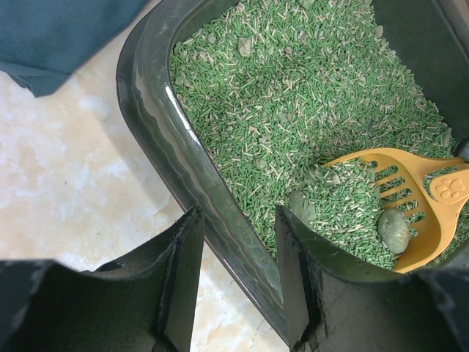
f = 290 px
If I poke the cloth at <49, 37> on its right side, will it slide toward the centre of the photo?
no

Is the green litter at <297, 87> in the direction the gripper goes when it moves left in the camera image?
no

